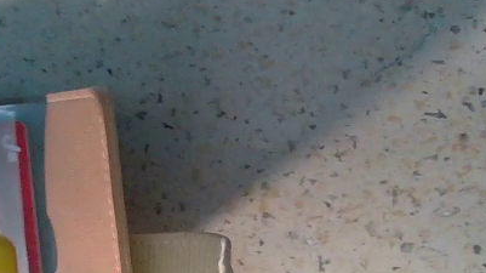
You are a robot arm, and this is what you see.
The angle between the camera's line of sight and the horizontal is 66°.
